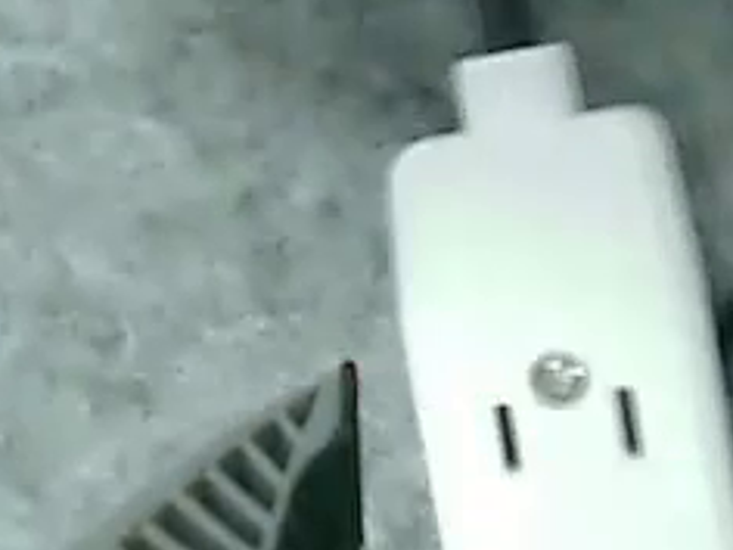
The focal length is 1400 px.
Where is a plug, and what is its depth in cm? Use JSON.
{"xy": [551, 271], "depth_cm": 13.4}
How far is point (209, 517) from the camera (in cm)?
10.4
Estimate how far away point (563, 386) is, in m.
0.134
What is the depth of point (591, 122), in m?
0.136
